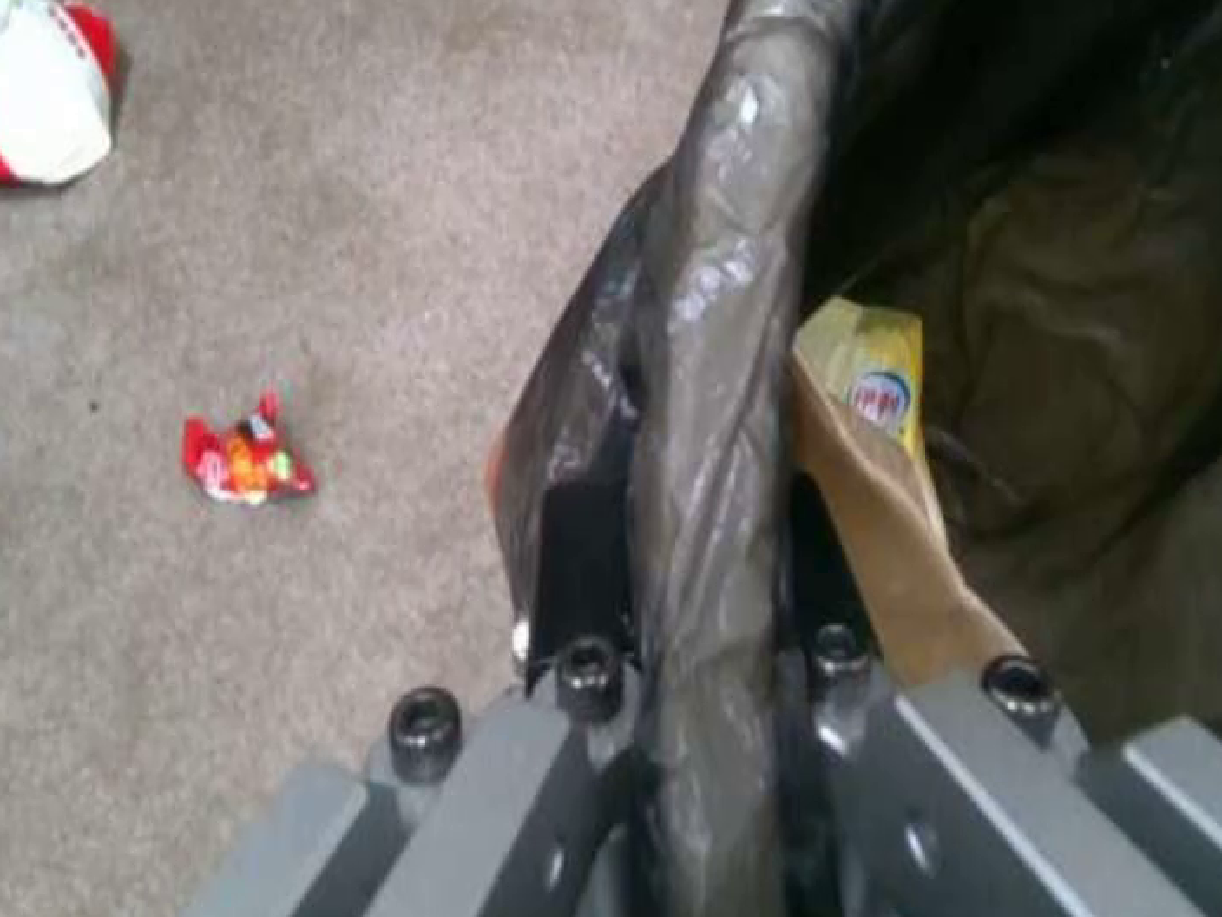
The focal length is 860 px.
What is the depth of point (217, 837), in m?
0.366
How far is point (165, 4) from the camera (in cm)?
61.9
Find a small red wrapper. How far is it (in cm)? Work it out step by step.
Location: (242, 466)
Edges: (189, 475), (283, 444)
Span in the image = √((283 - 189)² + (475 - 444)²) = 99 px
Real span ≈ 4.8 cm
Depth = focal length · real span / span in the image = 860 · 4.8 / 99 = 41.7 cm
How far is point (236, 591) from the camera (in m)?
0.415
